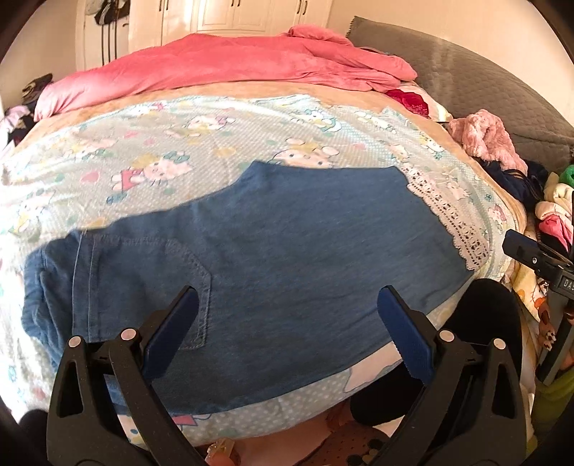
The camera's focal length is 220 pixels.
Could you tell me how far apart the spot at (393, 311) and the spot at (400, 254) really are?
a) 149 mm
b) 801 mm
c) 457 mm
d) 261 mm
a)
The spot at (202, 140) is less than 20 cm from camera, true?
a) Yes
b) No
b)
